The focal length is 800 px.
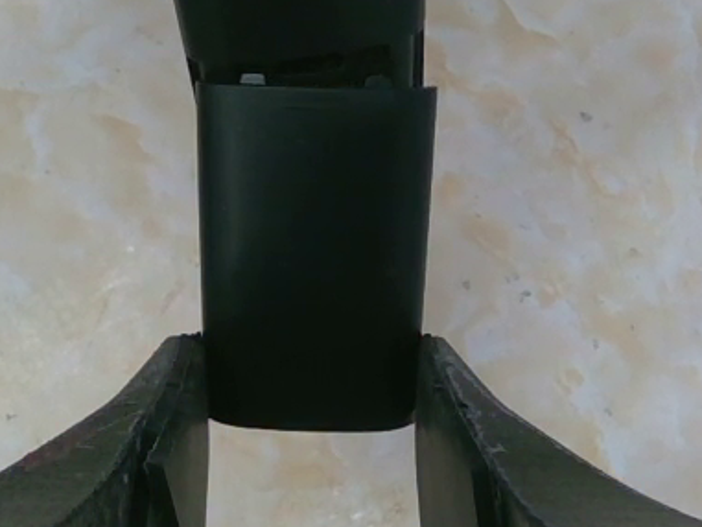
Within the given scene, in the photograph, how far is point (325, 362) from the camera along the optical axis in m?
0.138

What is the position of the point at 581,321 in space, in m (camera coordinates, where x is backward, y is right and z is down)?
(-0.258, 0.074, 0.019)

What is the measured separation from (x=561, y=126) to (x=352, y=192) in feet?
0.489

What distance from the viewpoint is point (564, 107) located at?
258mm

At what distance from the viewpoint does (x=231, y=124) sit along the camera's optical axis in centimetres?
12.5

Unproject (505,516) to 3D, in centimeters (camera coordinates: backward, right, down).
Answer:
(-7.5, 1.4, 2.4)

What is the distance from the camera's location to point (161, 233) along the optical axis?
0.799ft

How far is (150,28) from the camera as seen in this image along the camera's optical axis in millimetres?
243

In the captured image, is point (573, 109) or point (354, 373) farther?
point (573, 109)

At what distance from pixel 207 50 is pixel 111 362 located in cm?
14.5

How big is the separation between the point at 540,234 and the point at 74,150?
148 millimetres

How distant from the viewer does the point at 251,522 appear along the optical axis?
24.6 cm

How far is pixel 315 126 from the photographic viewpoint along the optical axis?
126mm

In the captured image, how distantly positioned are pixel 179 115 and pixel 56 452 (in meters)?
0.169

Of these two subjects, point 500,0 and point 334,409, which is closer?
point 334,409

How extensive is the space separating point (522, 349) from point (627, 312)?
0.037 meters

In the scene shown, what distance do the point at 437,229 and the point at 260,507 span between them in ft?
0.336

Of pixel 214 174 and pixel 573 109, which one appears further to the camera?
pixel 573 109

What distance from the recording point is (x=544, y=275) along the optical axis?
25.7 cm

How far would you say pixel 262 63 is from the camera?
0.123 metres

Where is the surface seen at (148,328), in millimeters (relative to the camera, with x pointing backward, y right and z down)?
(-243, -62, 20)
